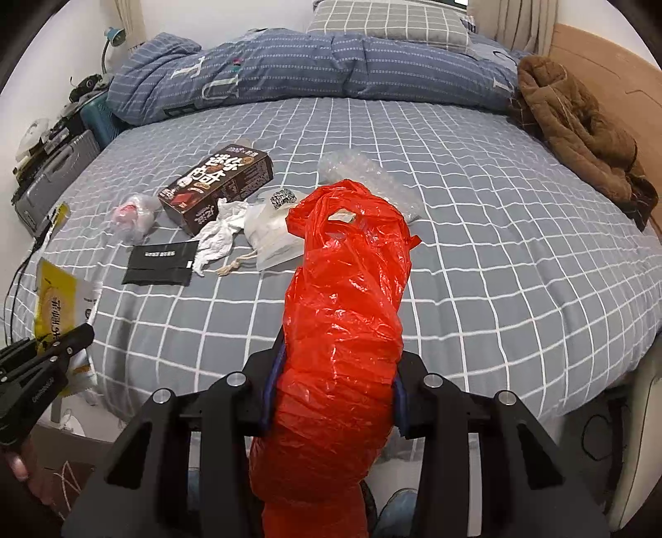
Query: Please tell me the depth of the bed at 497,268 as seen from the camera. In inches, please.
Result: I'd estimate 10.2 in.
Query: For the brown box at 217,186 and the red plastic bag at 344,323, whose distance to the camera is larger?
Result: The brown box lies farther out.
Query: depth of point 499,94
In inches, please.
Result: I'd estimate 23.7 in.
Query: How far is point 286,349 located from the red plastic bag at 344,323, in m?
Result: Somewhere around 0.026 m.
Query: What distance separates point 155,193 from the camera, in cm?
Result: I'd say 35.9 cm.
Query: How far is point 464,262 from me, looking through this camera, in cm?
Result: Roughly 26.3 cm.
